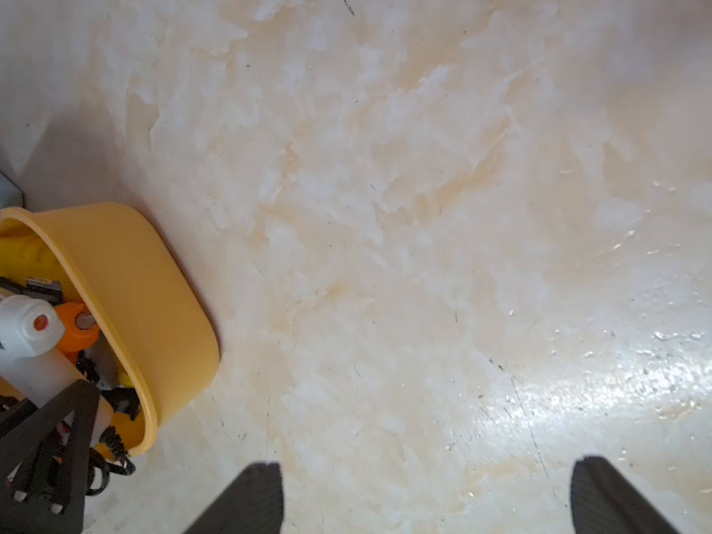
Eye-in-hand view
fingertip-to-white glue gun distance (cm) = 29
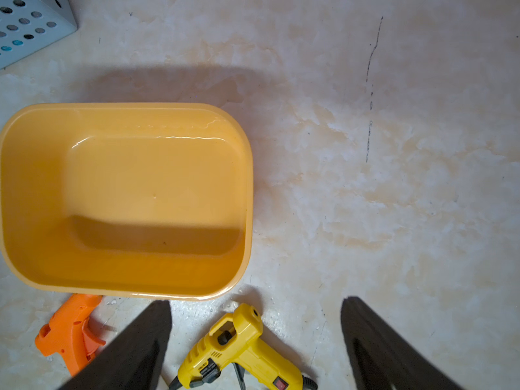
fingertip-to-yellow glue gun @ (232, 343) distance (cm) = 18
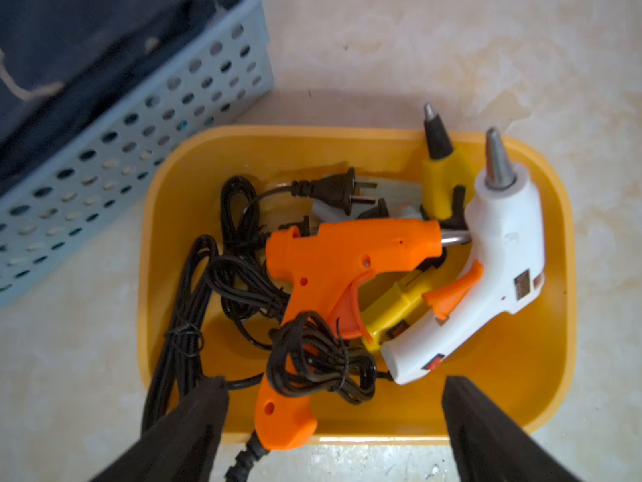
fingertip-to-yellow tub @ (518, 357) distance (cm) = 15
